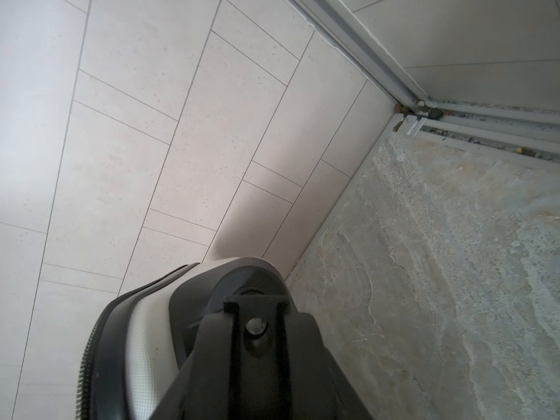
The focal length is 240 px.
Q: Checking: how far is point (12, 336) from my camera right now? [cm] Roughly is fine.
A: 40 cm
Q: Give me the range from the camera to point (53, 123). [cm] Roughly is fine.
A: 30 cm
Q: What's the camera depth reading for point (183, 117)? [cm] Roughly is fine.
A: 35 cm
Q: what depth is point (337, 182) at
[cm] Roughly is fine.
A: 49 cm
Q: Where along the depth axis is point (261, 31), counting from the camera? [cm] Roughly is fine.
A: 34 cm
